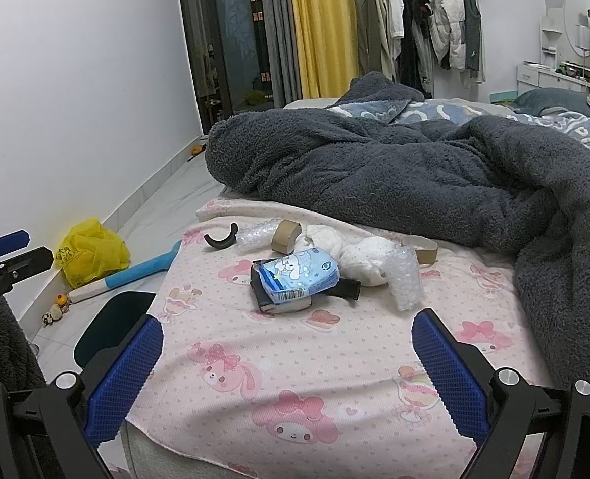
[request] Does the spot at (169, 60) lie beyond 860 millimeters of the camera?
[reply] yes
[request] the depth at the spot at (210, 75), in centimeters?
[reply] 225.4 centimeters
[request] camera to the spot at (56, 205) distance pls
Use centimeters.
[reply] 102.1 centimeters
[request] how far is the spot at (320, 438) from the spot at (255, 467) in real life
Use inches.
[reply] 2.7 inches
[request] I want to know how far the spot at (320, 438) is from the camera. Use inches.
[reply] 8.5 inches
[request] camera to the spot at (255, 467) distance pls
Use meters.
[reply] 0.220 meters
